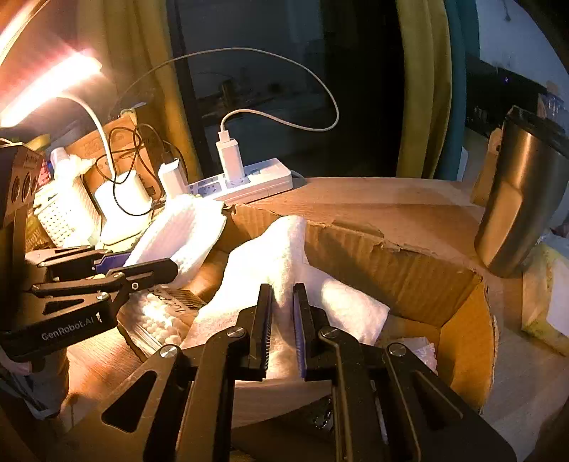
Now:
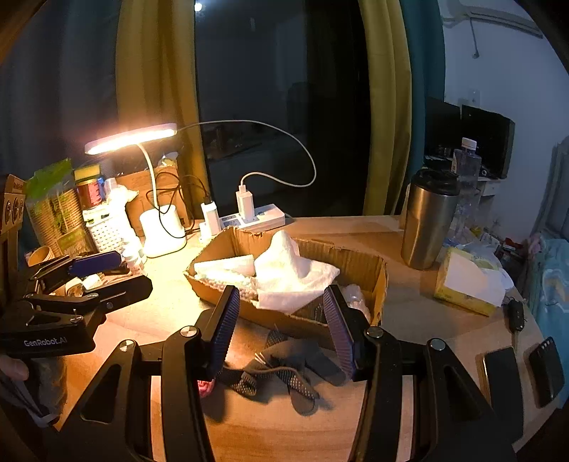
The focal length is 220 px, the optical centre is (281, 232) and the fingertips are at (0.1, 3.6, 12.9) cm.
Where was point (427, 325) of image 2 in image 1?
[509, 381]
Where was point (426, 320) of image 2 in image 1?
[508, 375]
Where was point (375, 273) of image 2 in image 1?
[458, 298]
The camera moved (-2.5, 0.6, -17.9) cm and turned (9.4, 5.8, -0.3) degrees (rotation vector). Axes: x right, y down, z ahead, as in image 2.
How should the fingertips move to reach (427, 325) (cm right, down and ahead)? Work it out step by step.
Match in image 1: (509, 381)
Lens distortion: too large to triangulate
Estimated depth ≈ 24.0 cm
Right of the camera ≈ 20.9 cm
Down from the camera ≈ 13.2 cm
From the fingertips = (right, down, depth) − fingertips = (20.9, 13.2, 24.0) − (0.1, 3.6, 12.9) = (20.8, 9.6, 11.1) cm
Would closing now pinch that exact spot? no
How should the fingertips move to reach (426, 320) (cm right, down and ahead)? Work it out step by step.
Match in image 1: (508, 375)
Lens distortion: too large to triangulate
Estimated depth ≈ 24.8 cm
Right of the camera ≈ 21.0 cm
Down from the camera ≈ 12.8 cm
From the fingertips = (right, down, depth) − fingertips = (21.0, 12.8, 24.8) − (0.1, 3.6, 12.9) = (20.9, 9.2, 11.9) cm
Would closing now pinch that exact spot? no
